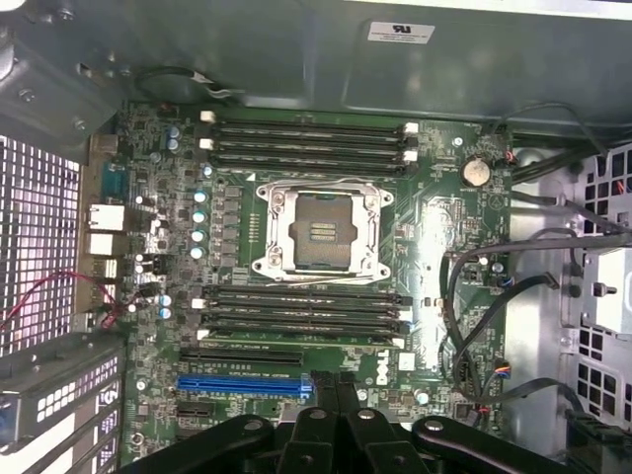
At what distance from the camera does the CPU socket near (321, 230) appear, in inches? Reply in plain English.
From the lens, the CPU socket near (321, 230) is about 12 inches away.

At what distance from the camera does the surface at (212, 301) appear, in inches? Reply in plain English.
From the lens, the surface at (212, 301) is about 11 inches away.

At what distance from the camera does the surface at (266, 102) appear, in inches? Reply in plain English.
From the lens, the surface at (266, 102) is about 12 inches away.

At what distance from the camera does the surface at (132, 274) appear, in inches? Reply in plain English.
From the lens, the surface at (132, 274) is about 12 inches away.

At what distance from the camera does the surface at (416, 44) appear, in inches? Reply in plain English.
From the lens, the surface at (416, 44) is about 8 inches away.

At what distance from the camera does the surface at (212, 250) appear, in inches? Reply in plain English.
From the lens, the surface at (212, 250) is about 12 inches away.

